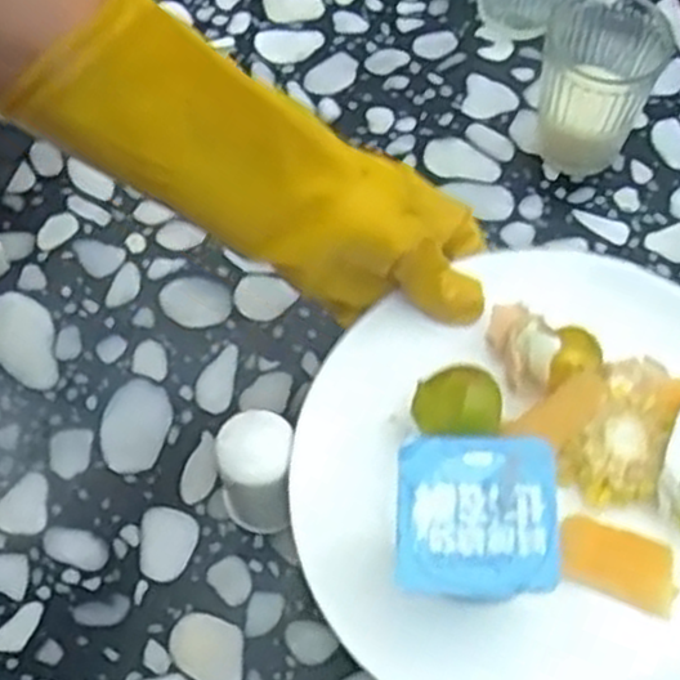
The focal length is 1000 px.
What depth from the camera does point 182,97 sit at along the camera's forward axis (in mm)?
369

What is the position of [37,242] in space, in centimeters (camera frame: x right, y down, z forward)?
(-18.0, -5.8, 59.8)

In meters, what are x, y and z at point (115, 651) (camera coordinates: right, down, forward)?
(-0.110, 0.153, 0.493)

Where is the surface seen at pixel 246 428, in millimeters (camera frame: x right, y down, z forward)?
(-44, 42, 476)

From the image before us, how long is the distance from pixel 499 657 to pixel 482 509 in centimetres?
7.8

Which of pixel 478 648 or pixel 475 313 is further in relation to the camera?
pixel 475 313

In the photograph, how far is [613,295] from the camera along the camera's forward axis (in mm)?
475

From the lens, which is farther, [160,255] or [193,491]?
[160,255]

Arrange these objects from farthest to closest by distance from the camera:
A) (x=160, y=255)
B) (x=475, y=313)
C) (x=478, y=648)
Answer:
(x=160, y=255)
(x=475, y=313)
(x=478, y=648)

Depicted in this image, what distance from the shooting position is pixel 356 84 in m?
0.656

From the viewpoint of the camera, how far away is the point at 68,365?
565 mm

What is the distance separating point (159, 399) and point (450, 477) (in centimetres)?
21.1

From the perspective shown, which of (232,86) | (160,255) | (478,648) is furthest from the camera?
(160,255)

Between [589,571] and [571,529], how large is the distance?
2.0 cm

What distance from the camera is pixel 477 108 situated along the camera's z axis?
640mm

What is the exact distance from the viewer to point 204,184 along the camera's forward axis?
398 millimetres

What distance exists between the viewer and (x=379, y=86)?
656 millimetres

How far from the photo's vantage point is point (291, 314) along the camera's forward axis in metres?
0.574

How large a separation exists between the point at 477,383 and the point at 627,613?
119 millimetres

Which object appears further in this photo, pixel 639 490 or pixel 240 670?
pixel 240 670

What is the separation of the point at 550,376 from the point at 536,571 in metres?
0.104

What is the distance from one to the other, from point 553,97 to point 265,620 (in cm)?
33.0

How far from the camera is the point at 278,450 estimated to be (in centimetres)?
46.6
